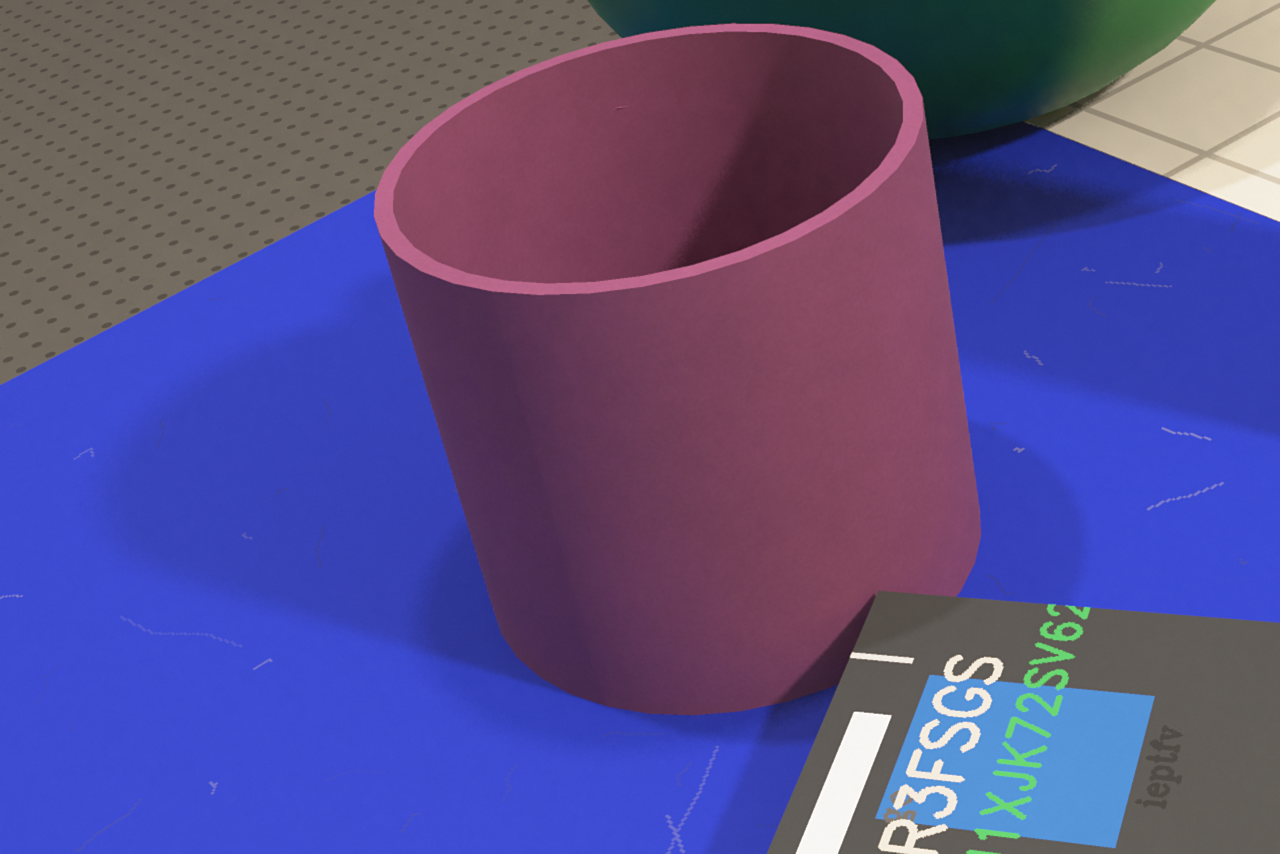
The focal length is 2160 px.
How long is the mug at pixel [702, 398], as best you can tell? Answer: Probably 11.5 cm.
The mug at pixel [702, 398] — how wide is it in reality? Answer: 8.2 cm or so.
